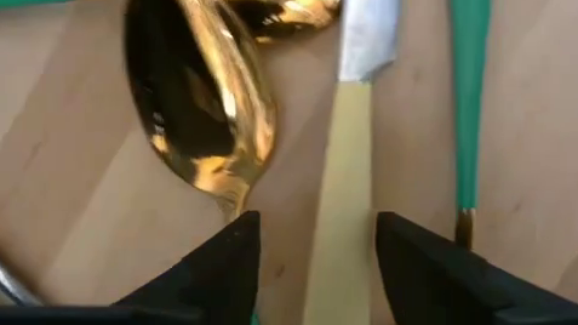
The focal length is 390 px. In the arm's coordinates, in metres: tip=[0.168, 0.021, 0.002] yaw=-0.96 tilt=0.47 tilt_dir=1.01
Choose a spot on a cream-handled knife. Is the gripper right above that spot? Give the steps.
Cream-handled knife: at (335, 324)
Going straight down, the gripper lands at: (312, 225)
Gap right in the image ≈ 0.006 m
Gap up in the image ≈ -0.028 m
Image right, in the arm's axes = (cos(yaw), sin(yaw)) = (cos(-0.96), sin(-0.96)) = (0.574, -0.819)
Image up, in the arm's axes = (-sin(yaw), cos(yaw)) = (0.819, 0.574)
Move = gap right × image right + gap up × image up = 0.006 × (0.574, -0.819) + (-0.028) × (0.819, 0.574) = (-0.019, -0.021) m
Goal = tip + move = (0.168, 0.021) + (-0.019, -0.021) = (0.149, 0.000) m
Length of the move = √((-0.019)² + (-0.021)²) = 0.028 m
Lined up (within 0.02 m)? 0.028 ≥ 0.02, so no
